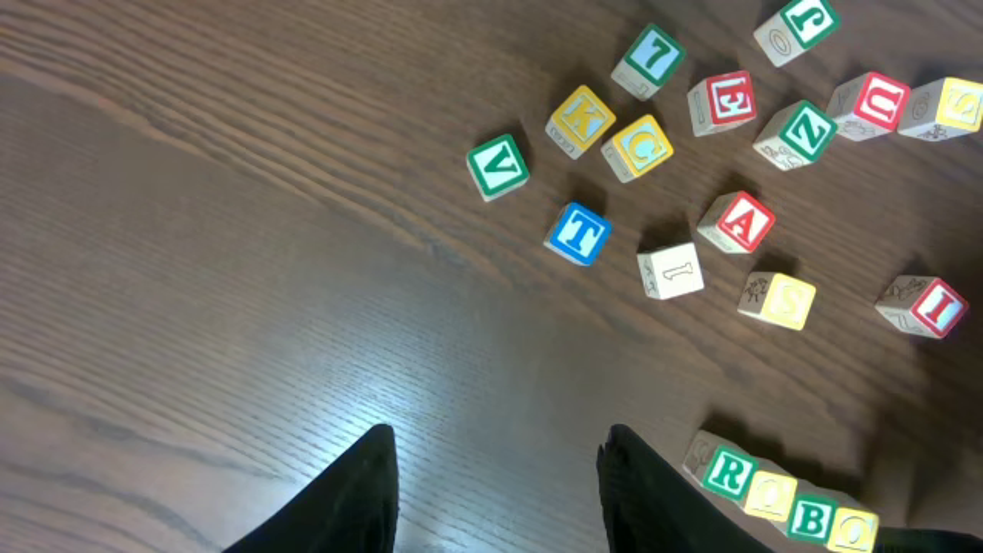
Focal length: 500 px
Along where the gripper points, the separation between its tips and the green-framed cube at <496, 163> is 23.3 centimetres.
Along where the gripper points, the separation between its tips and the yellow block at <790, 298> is 20.8 centimetres.
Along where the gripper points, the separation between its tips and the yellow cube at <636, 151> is 24.0 centimetres.
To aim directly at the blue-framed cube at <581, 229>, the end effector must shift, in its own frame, down.
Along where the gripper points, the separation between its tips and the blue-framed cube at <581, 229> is 21.9 centimetres.
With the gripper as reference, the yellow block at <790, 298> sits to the right.
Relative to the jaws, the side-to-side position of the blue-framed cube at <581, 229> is 5.3 centimetres right.
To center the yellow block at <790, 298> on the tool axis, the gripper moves 18.8 centimetres right and 7.9 centimetres down.
